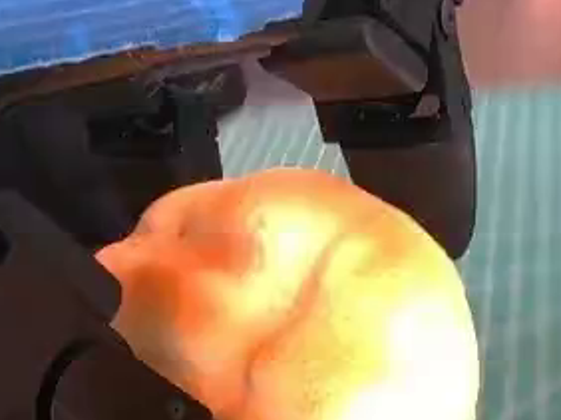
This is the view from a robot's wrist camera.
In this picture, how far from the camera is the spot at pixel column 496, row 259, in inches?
The spot at pixel column 496, row 259 sits about 11.8 in away.

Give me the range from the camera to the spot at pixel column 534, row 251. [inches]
11.7 in from the camera.

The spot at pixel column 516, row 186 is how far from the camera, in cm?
It's roughly 32.9 cm from the lens.

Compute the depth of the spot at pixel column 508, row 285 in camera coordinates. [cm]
That's 28.7 cm.

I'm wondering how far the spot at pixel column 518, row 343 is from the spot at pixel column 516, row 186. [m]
Approximately 0.087 m.

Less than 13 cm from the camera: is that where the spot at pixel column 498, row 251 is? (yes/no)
no

